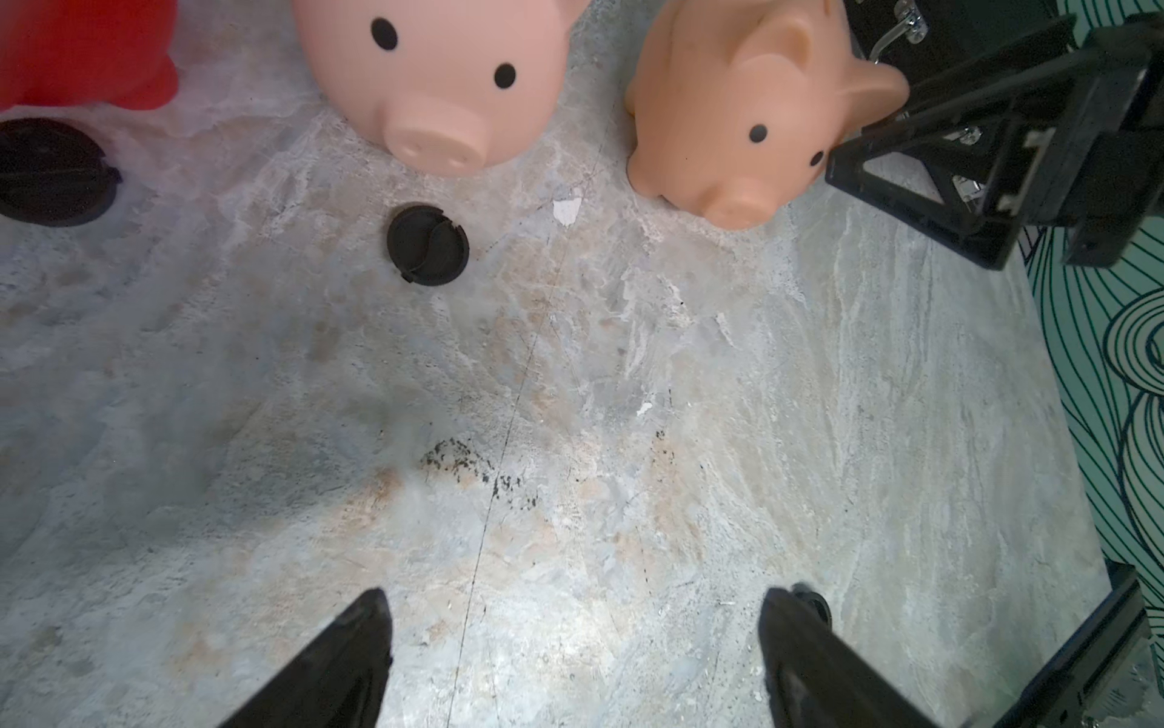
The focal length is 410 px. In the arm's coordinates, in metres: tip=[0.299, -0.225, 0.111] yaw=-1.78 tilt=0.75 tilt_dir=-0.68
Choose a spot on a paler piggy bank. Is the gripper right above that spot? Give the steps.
Paler piggy bank: pixel (434, 74)
Spot straight below the gripper: (486, 530)
Gap right in the image ≈ -0.037 m
Gap up in the image ≈ 0.145 m
Image right, in the arm's axes = (cos(yaw), sin(yaw)) = (cos(-1.78), sin(-1.78)) = (-0.208, -0.978)
Image up, in the arm's axes = (-sin(yaw), cos(yaw)) = (0.978, -0.208)
Move = gap right × image right + gap up × image up = -0.037 × (-0.208, -0.978) + 0.145 × (0.978, -0.208) = (0.150, 0.006) m
New position = tip + move = (0.299, -0.225) + (0.150, 0.006) = (0.449, -0.219) m
Distance to move = √(0.150² + 0.006²) = 0.150 m
Lined up (within 0.02 m)? 0.150 ≥ 0.02, so no
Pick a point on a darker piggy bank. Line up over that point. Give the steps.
Darker piggy bank: pixel (744, 125)
Spot straight below the gripper: (486, 530)
Gap right in the image ≈ 0.097 m
Gap up in the image ≈ 0.170 m
Image right, in the arm's axes = (cos(yaw), sin(yaw)) = (cos(-1.78), sin(-1.78)) = (-0.208, -0.978)
Image up, in the arm's axes = (-sin(yaw), cos(yaw)) = (0.978, -0.208)
Move = gap right × image right + gap up × image up = 0.097 × (-0.208, -0.978) + 0.170 × (0.978, -0.208) = (0.146, -0.130) m
New position = tip + move = (0.299, -0.225) + (0.146, -0.130) = (0.445, -0.355) m
Distance to move = √(0.146² + (-0.130)²) = 0.195 m
Already lined up (within 0.02 m)? 0.195 ≥ 0.02, so no
